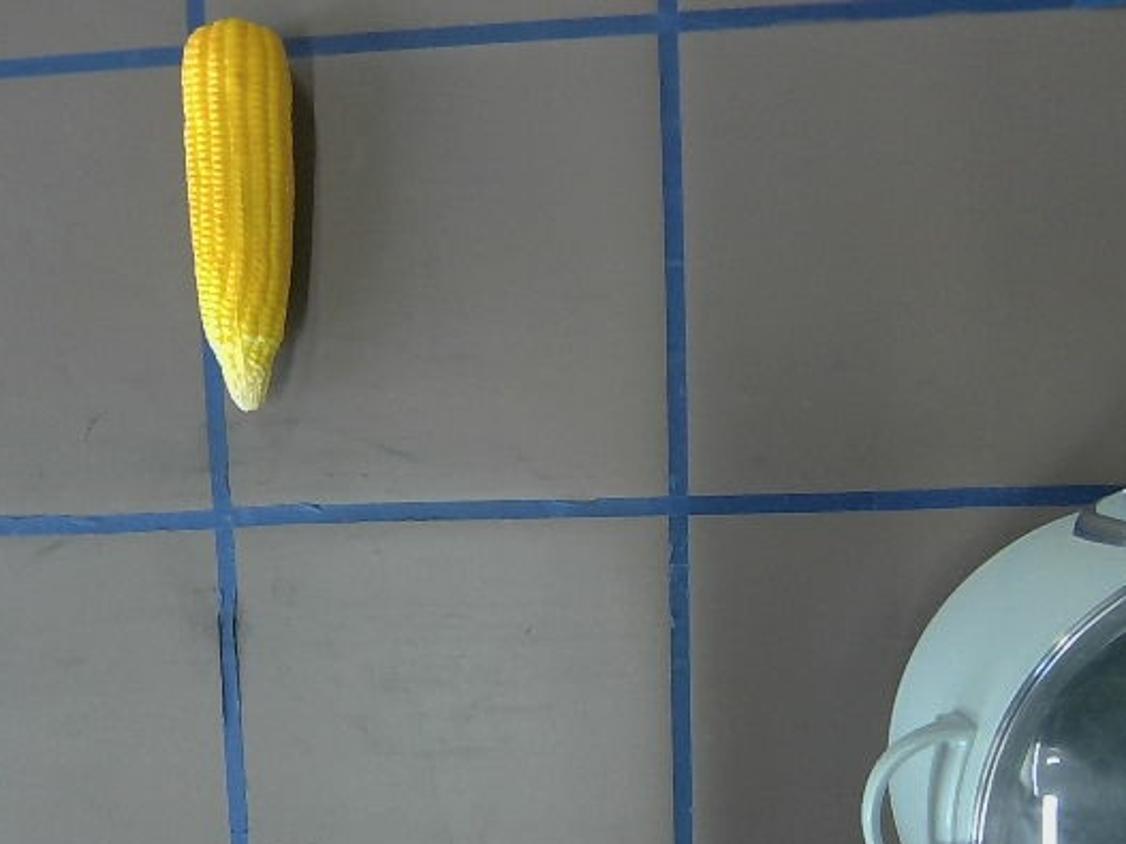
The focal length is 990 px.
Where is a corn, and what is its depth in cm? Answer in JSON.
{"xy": [236, 75], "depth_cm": 46.2}
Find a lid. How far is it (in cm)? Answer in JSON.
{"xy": [1101, 789], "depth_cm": 43.3}
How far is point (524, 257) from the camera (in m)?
0.499
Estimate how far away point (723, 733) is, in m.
0.511
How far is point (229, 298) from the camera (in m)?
0.473
